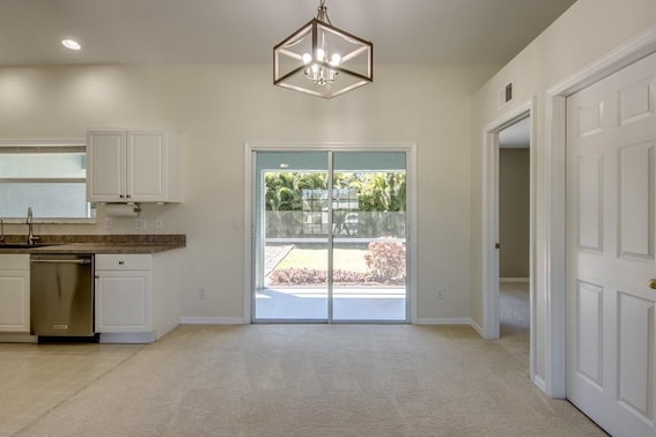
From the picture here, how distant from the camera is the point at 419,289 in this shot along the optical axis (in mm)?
4164

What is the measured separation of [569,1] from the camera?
111 inches

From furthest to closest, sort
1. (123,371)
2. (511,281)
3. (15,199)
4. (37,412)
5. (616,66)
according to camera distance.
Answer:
1. (511,281)
2. (15,199)
3. (123,371)
4. (37,412)
5. (616,66)

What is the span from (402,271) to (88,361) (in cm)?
314

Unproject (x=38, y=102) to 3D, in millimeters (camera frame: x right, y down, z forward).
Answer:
(-3308, -1335, 4292)

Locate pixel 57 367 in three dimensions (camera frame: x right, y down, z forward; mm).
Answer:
(-2211, 1215, 3113)

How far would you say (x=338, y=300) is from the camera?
4.29m

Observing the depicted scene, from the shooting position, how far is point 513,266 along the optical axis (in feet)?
23.3

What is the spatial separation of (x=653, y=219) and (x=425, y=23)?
2.42 metres

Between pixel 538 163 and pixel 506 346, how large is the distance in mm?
1820

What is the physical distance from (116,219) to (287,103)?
7.73 feet

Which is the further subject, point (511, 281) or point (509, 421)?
point (511, 281)

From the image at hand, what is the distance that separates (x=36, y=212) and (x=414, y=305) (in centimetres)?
449

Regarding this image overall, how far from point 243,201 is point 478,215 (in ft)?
8.54

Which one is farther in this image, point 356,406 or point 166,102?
point 166,102

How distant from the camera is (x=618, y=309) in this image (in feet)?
6.47

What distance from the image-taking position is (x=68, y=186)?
4350 millimetres

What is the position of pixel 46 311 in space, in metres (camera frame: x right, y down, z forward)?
(-2.67, 0.88, 3.61)

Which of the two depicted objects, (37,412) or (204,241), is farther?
(204,241)

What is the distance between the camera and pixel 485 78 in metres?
4.06

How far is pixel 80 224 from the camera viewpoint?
432cm

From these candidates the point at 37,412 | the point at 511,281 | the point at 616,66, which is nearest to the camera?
the point at 616,66

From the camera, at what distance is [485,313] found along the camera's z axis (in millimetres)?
3689
